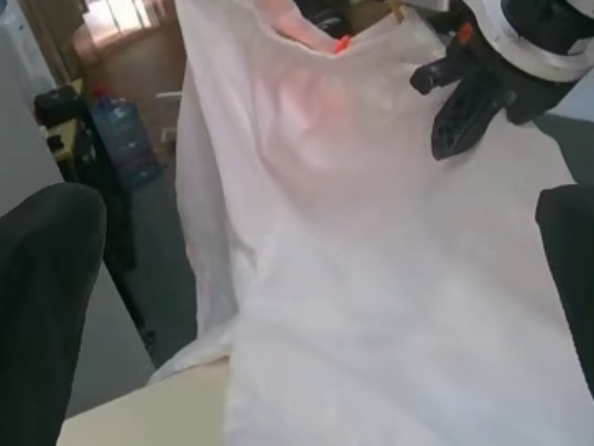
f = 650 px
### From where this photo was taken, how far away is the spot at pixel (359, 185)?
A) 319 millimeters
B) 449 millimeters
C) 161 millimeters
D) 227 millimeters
B

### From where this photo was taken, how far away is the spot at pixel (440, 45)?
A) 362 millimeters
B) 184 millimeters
A

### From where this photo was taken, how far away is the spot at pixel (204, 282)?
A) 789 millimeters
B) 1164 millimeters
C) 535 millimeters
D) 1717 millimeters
C

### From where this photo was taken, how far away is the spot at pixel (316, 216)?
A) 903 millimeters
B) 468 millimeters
B

